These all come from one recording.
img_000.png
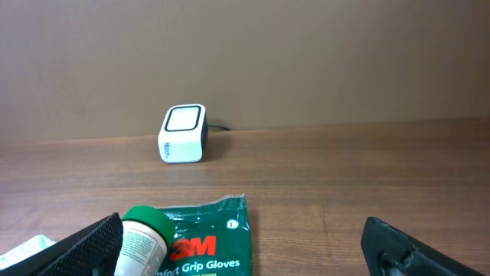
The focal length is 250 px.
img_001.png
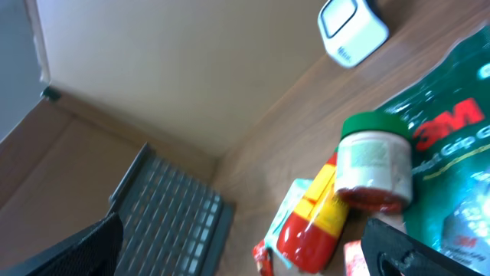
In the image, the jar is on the right.
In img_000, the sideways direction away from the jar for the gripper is right.
